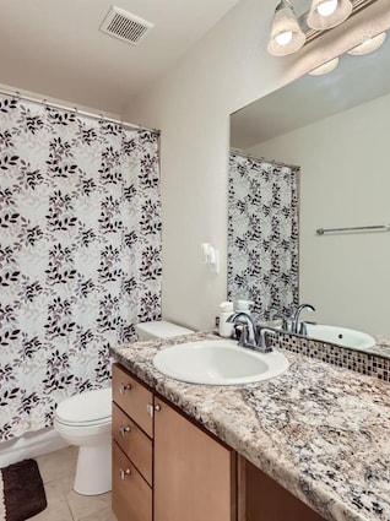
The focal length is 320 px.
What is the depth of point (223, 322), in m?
1.540
